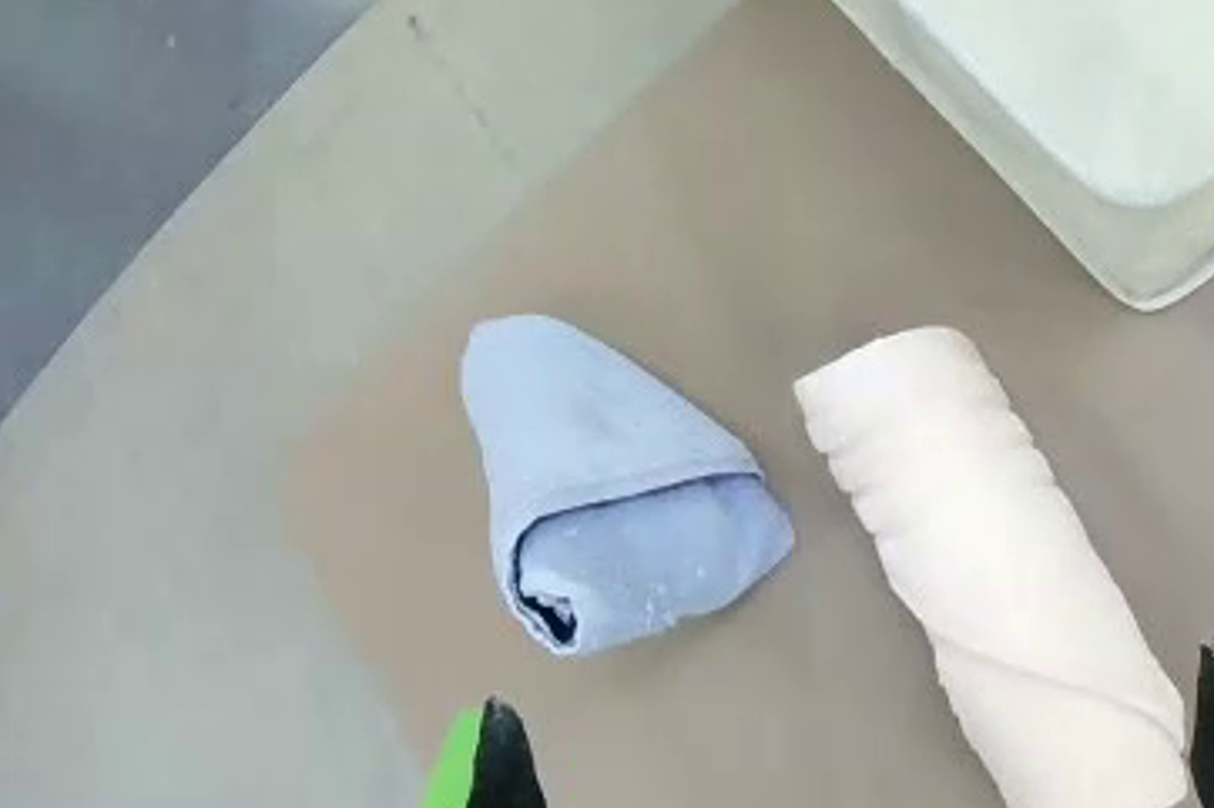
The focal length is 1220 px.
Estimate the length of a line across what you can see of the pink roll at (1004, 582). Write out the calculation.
True span ≈ 7.1 cm
Edge pixels: (926, 625), (1085, 539)
Apparent span = √((1085 − 926)² + (625 − 539)²) = 181 px
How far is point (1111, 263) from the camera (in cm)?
48.2
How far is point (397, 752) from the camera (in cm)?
159.4
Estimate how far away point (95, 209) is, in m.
2.052
